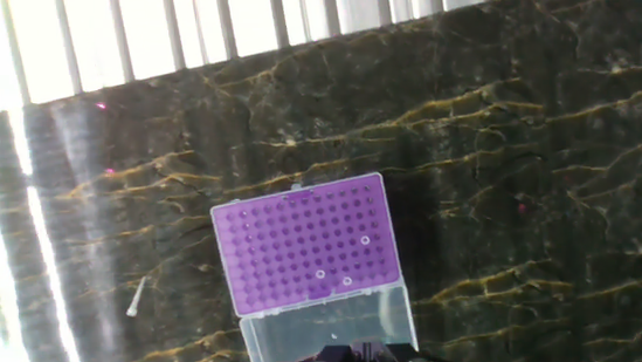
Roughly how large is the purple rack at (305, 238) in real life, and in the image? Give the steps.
Real span ≈ 12.2 cm
Edge pixels: (222, 263), (391, 228)
Span in pixels = sqrt((391 - 222)^2 + (263 - 228)^2) = 173 px
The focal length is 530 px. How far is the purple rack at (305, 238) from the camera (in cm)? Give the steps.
Distance = focal length * real span / span in pixels = 530 * 12.2 / 173 = 37.4 cm
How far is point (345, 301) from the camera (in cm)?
42.7
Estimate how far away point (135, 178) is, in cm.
40.9
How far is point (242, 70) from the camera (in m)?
0.402
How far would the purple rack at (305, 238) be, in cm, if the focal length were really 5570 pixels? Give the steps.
Distance = focal length * real span / span in pixels = 5570 * 12.2 / 173 = 392.8 cm
